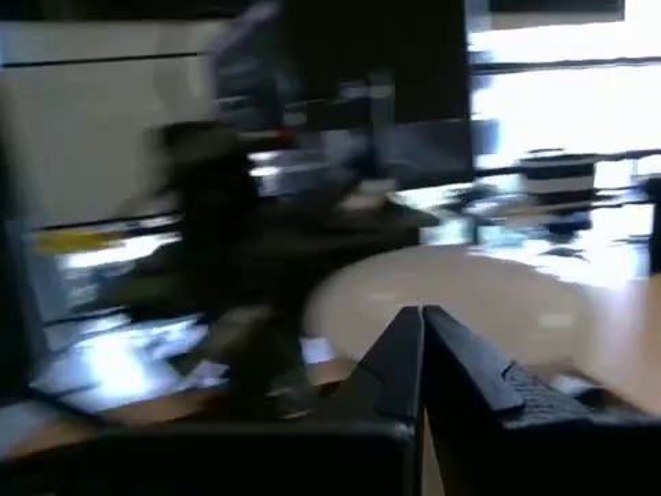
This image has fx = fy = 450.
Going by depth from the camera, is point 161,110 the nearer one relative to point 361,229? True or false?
false
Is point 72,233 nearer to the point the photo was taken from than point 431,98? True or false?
true
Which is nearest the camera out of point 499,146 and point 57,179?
point 57,179
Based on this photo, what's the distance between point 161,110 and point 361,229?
about 8.8ft
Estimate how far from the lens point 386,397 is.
about 0.2ft
